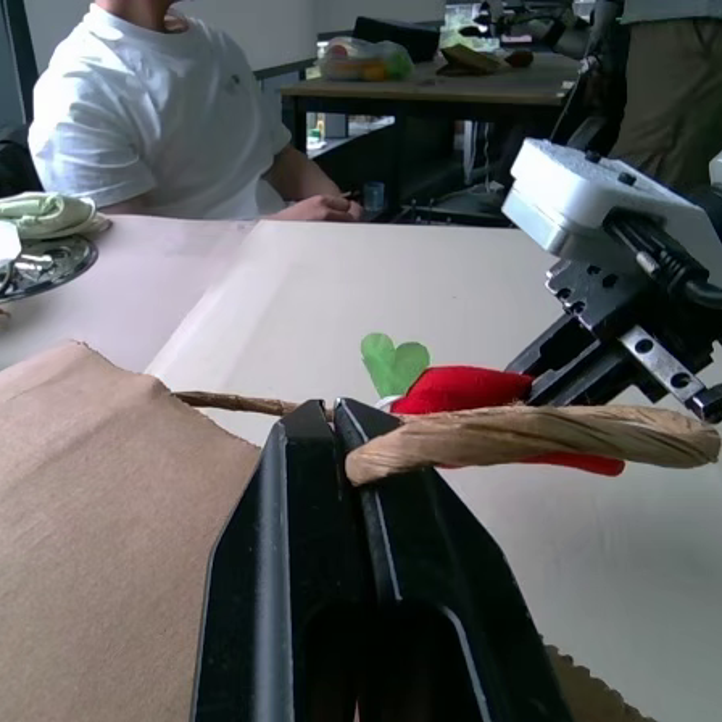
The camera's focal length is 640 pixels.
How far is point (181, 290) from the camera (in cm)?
56.5
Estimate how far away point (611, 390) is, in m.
0.234
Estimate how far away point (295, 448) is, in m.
0.075
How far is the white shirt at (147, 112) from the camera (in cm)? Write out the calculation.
Actual size ≈ 37.4 cm
Edge pixels: (36, 97), (288, 133)
Size in pixels = sqrt((288 - 36)^2 + (133 - 97)^2) = 255 px
Distance from the camera = focal length * actual size / size in pixels = 640 * 37.4 / 255 = 93.9 cm
